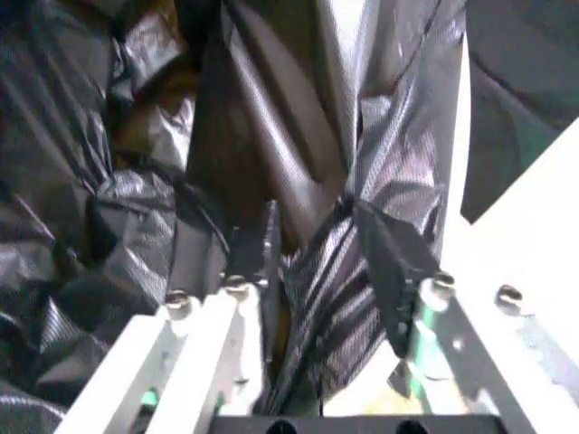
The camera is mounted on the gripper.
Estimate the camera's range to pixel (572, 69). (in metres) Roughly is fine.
0.27 m
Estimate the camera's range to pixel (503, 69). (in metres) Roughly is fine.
0.30 m
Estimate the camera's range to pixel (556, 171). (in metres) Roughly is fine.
0.36 m
